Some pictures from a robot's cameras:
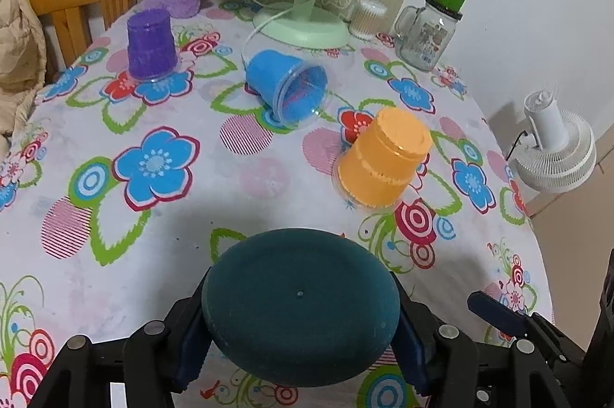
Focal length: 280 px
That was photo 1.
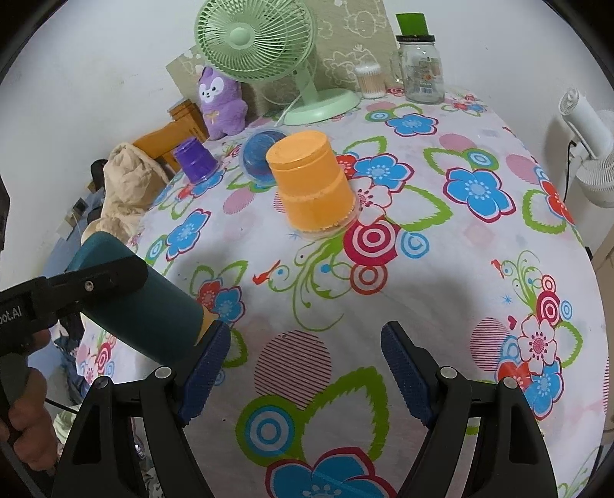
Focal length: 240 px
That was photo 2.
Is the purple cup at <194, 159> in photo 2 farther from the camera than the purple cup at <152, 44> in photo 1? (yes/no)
yes

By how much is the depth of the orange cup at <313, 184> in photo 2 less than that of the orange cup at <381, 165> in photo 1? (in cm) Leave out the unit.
4.4

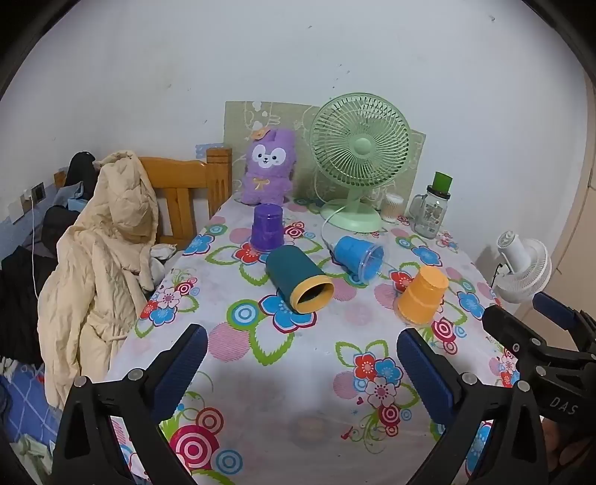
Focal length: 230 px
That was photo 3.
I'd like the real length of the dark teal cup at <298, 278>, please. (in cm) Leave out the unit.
11.5

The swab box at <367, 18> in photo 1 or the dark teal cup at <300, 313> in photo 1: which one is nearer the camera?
dark teal cup

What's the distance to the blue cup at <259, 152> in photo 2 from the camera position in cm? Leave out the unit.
28.1

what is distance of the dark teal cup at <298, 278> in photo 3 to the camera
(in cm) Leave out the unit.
30.7

